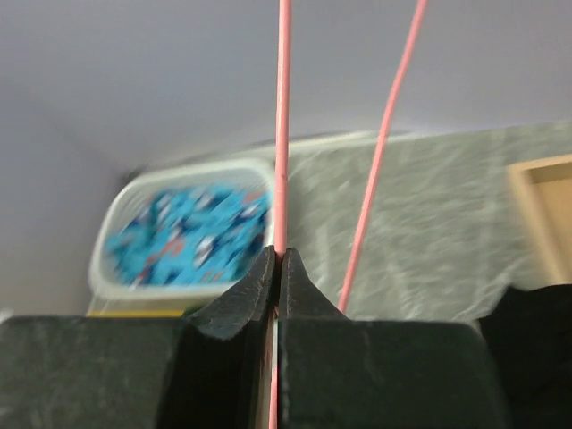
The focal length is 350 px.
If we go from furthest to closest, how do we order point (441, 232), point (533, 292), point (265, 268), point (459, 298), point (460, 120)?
point (460, 120) > point (441, 232) > point (459, 298) > point (533, 292) > point (265, 268)

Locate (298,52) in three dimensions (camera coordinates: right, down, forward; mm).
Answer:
(9, -250, 545)

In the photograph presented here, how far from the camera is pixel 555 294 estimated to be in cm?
42.1

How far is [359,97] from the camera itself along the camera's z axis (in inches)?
24.27

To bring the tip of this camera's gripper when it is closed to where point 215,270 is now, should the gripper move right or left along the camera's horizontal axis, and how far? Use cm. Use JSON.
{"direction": "left", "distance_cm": 11.7}

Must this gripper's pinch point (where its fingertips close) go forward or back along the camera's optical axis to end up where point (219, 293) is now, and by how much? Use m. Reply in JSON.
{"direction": "forward", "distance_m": 0.378}

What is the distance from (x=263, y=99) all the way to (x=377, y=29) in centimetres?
23.3

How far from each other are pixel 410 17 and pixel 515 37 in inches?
5.90

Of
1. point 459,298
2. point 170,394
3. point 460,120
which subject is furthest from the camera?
point 460,120

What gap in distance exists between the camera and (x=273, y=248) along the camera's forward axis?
0.456 ft

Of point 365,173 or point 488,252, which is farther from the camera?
point 365,173

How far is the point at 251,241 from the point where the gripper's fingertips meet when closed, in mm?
440

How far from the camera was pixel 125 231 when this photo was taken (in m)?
0.666

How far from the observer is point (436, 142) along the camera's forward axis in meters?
0.636

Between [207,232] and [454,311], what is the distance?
1.364 ft

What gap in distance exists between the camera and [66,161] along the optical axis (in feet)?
2.399

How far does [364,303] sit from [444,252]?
14.8cm

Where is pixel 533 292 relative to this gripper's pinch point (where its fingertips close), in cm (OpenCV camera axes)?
(31.0, 8.3, 29.2)

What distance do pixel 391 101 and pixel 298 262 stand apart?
559mm

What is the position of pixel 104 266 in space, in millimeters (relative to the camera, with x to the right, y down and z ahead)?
(-349, 100, 645)

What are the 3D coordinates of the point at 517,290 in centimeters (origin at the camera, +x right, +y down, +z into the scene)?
(29.6, 10.3, 45.9)

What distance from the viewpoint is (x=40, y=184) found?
0.675 metres

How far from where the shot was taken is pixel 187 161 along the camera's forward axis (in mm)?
824

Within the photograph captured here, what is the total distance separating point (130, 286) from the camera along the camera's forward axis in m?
0.612

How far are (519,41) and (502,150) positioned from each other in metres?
0.174

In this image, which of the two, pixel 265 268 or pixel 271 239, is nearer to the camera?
pixel 265 268

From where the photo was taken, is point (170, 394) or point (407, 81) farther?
point (407, 81)
